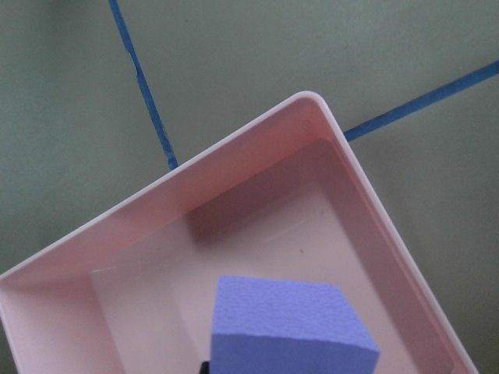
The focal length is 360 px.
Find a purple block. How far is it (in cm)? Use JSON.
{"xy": [276, 326], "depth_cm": 11.1}
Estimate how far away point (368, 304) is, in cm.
31.0
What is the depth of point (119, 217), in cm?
29.3
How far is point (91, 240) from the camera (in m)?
0.316
